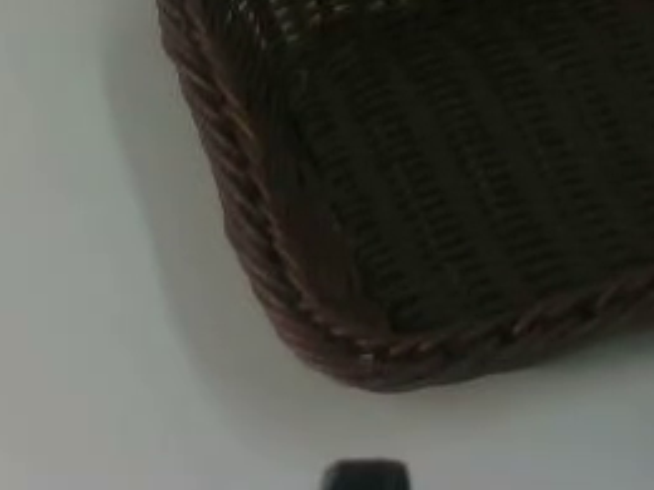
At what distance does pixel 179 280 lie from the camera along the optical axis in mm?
502

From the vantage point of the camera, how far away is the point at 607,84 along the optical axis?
1.738 feet

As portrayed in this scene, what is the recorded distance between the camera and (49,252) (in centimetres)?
51.0

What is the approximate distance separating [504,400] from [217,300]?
0.319 ft

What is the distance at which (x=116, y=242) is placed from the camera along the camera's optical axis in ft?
1.677

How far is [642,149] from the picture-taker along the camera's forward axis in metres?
0.513

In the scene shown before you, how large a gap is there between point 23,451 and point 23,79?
14.8cm

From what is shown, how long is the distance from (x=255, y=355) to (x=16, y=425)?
0.074m

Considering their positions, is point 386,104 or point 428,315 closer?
point 428,315

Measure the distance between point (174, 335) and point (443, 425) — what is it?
0.294ft

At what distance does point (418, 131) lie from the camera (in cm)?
51.7

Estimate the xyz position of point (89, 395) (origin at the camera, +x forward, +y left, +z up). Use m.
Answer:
(0.479, 0.072, -0.046)

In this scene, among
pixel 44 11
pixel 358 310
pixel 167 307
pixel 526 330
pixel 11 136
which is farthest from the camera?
pixel 44 11

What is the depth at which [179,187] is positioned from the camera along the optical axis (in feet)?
1.721

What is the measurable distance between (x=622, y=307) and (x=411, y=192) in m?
0.104

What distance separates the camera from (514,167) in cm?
50.8

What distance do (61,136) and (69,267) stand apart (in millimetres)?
55

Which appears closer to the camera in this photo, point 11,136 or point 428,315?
point 428,315

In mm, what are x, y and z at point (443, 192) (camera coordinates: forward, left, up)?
(502, -38, 17)

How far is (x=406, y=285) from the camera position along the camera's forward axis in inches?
18.92

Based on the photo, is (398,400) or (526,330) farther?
(398,400)

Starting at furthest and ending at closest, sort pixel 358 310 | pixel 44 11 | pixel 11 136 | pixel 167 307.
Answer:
pixel 44 11, pixel 11 136, pixel 167 307, pixel 358 310

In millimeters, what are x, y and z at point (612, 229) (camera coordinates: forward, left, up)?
(493, -92, 5)
